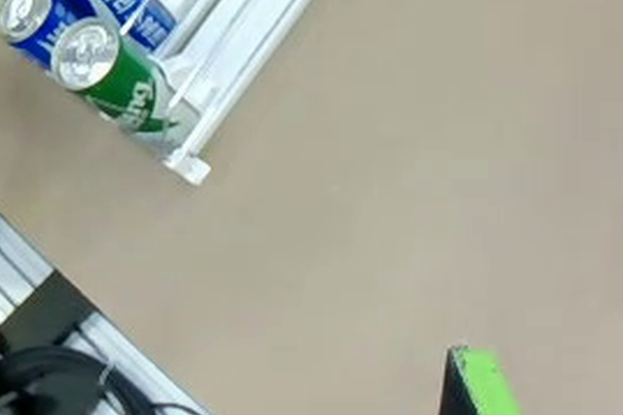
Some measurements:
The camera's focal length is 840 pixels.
Edge to edge, how wide is the green can at <98, 63>? Roughly is fine. 0.05 m
What is the depth value of the green can at <98, 63>? Roughly is fine. 0.55 m
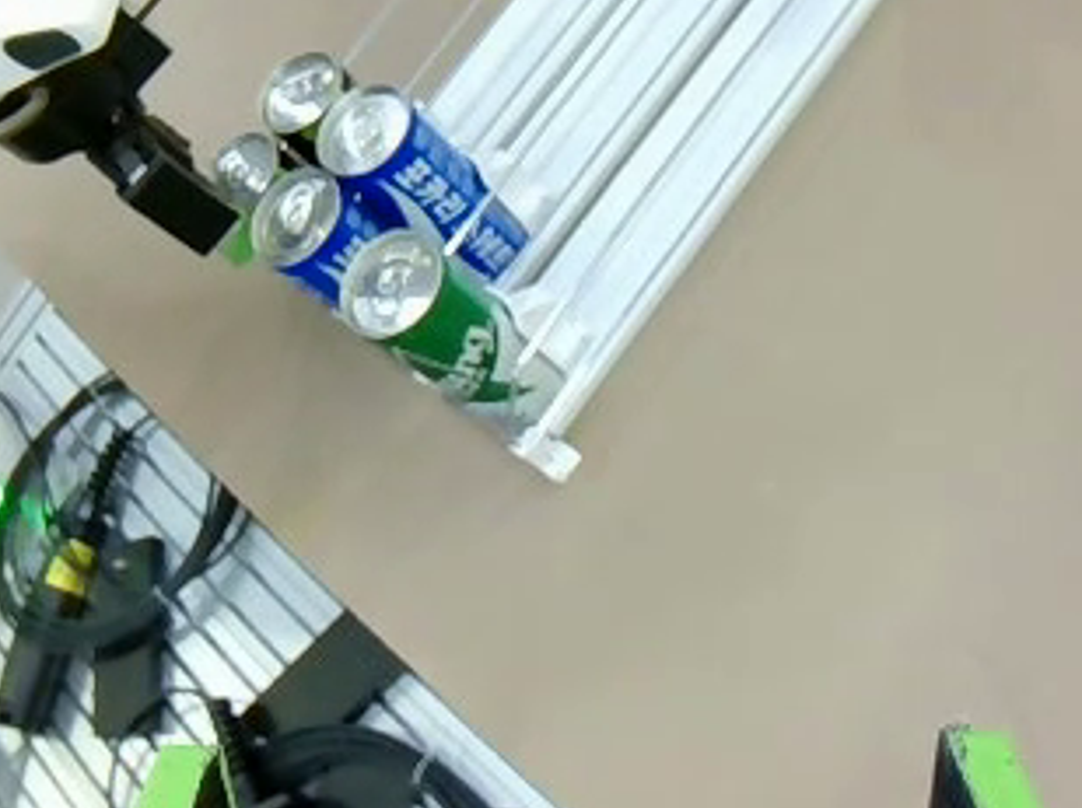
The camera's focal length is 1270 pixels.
What is the depth value of the can rack at <660, 50>? Roughly is fine. 0.72 m
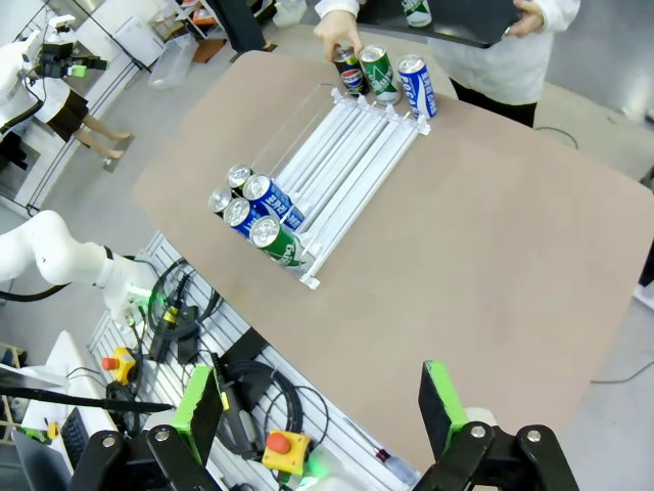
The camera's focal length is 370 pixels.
What is the depth value of the can rack? Roughly is fine. 0.72 m
